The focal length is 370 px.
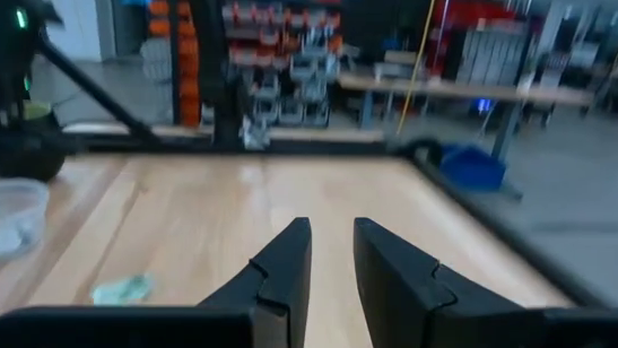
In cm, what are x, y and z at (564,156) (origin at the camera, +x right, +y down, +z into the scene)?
(267.7, -18.5, 392.0)

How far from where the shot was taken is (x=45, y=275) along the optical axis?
13.88 inches

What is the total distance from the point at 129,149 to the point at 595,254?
99.28 inches

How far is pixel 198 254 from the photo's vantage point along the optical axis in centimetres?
40.9

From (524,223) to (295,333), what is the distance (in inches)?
108.94

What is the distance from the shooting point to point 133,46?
4910mm

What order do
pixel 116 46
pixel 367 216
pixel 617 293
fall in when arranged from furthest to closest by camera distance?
pixel 116 46, pixel 617 293, pixel 367 216

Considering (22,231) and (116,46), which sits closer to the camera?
(22,231)

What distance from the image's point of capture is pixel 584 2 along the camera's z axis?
4.528 meters

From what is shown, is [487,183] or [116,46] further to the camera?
[116,46]

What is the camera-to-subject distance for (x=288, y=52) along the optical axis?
2.205 metres

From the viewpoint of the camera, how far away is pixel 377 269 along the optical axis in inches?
3.26

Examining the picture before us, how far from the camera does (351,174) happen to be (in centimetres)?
67.6

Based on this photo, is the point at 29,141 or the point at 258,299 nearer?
the point at 258,299

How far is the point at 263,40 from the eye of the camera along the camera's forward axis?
2.188 m

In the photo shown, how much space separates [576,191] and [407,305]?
11.956ft

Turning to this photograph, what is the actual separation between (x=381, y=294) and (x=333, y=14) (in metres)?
2.292

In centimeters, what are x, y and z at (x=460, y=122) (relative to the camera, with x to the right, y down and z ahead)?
(182.1, -62.1, 447.3)

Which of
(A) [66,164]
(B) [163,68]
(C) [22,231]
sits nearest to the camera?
(C) [22,231]

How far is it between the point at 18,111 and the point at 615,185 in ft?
13.496

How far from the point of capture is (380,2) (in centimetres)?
409.1

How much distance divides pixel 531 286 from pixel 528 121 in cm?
565.1

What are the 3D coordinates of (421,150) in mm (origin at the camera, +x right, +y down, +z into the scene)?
(235, -49, 774)
